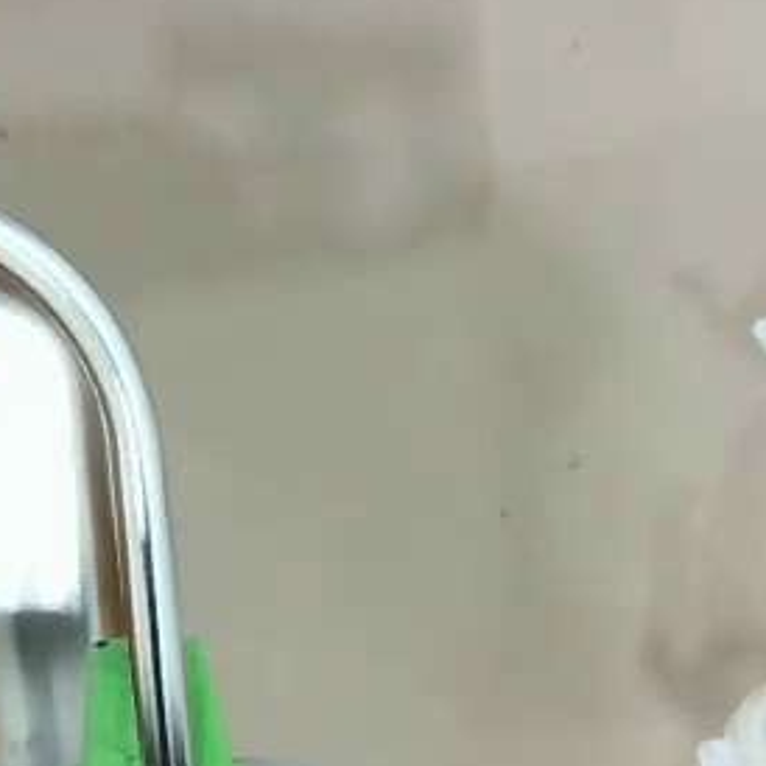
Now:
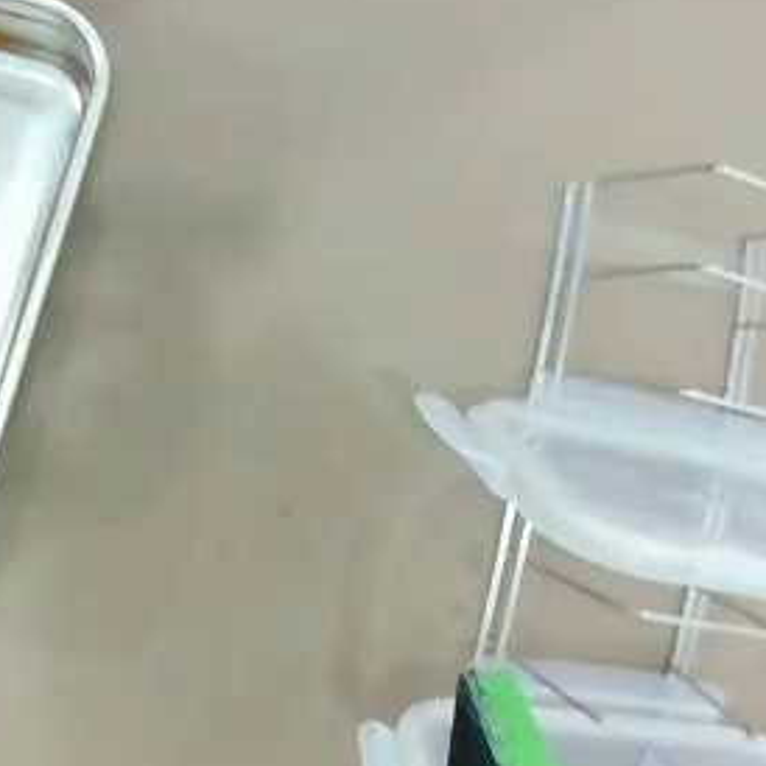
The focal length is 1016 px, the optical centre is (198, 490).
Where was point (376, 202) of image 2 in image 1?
[640, 55]
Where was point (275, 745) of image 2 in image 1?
[575, 742]
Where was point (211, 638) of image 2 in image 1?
[493, 628]
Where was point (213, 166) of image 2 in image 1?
[429, 29]
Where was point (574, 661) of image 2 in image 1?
out of view
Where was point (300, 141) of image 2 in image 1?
out of view
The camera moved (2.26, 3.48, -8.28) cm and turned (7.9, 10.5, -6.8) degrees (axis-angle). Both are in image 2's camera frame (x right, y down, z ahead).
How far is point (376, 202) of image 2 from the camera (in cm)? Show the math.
Same point in image 1: (640, 55)
Lens distortion: too large to triangulate
Depth by eye ≈ 37.7 cm
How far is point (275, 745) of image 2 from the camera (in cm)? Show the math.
Same point in image 1: (575, 742)
Lens distortion: too large to triangulate
Depth by eye ≈ 39.5 cm
